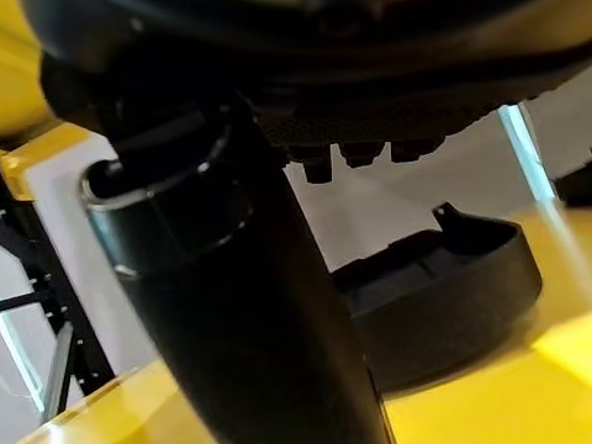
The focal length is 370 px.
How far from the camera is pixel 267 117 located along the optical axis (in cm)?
6.5

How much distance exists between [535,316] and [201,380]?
0.17 m

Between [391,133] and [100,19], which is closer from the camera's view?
[100,19]

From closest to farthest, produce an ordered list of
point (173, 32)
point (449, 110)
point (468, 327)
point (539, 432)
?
point (173, 32) < point (449, 110) < point (539, 432) < point (468, 327)

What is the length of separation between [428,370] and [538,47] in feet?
0.42

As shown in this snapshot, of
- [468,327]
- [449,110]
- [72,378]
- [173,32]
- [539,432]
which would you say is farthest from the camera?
[72,378]

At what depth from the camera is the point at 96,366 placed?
0.66 m

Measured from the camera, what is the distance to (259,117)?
6.4cm

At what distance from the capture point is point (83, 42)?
0.05 meters

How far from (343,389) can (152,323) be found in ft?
0.11

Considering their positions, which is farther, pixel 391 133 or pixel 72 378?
pixel 72 378

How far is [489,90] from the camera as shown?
2.40 inches

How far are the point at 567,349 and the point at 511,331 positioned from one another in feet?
0.08

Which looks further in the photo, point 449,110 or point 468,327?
point 468,327

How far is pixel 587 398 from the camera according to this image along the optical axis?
110 mm

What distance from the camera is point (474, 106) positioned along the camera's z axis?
67mm

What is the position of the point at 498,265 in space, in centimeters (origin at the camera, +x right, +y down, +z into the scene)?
(9.0, 2.0, 15.9)

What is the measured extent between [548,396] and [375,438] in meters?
0.09

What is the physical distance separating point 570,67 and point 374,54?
34 mm

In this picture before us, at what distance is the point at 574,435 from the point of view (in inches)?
3.92

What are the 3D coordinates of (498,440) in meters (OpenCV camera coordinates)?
(0.064, 0.069, 0.112)

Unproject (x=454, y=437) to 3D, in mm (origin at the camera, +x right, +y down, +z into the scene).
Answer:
(54, 73, 121)

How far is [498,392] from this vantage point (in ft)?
0.43
